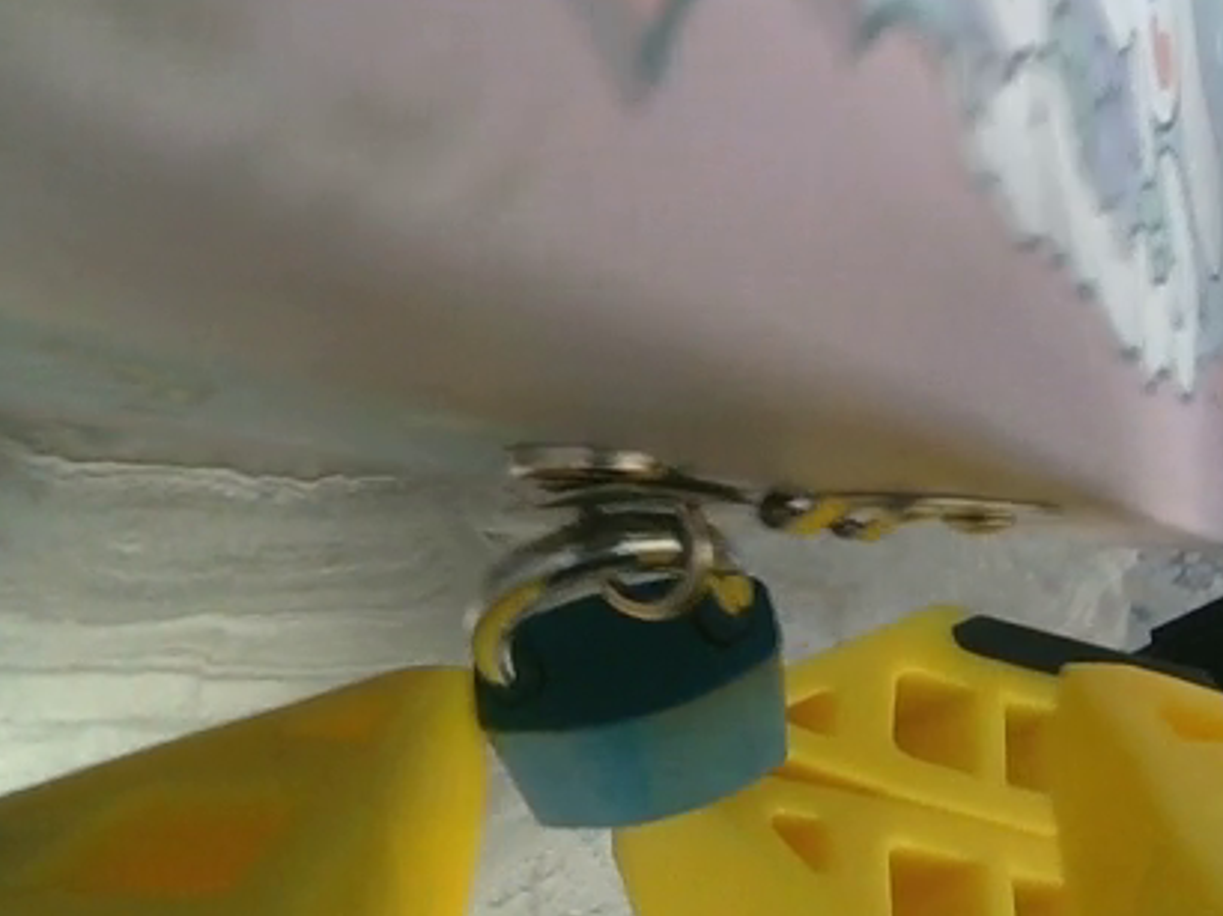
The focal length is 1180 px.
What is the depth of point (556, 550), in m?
0.082
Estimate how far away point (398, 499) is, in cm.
15.1
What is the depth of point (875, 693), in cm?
12.6
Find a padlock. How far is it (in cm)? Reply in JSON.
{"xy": [627, 720], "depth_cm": 9.1}
